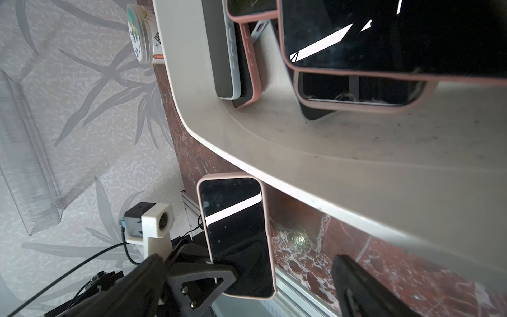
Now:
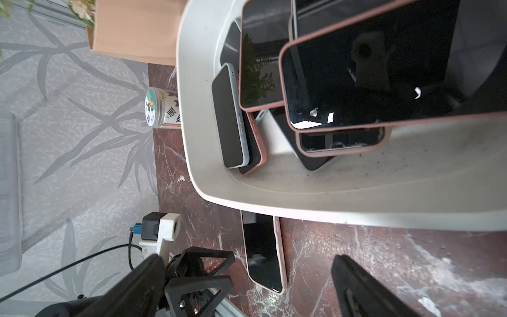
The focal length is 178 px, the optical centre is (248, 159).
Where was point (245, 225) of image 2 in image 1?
hidden
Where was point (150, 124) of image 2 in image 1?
[139, 58]
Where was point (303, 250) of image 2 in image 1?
hidden
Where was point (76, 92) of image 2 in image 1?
[66, 41]
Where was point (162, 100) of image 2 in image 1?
[144, 20]
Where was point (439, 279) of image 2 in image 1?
out of view
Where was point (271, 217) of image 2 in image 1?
hidden
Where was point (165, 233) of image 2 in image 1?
moved
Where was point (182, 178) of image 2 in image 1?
hidden
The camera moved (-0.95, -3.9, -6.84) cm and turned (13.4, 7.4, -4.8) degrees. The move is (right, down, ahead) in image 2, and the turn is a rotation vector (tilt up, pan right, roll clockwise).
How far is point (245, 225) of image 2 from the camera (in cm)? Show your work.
Match in image 1: hidden, so can't triangulate
Depth ≈ 30.6 cm
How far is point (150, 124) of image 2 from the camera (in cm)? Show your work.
Match in image 1: (139, 58)
Lens distortion: small, but non-square pixels can throw off triangulation
Depth ≈ 40.4 cm
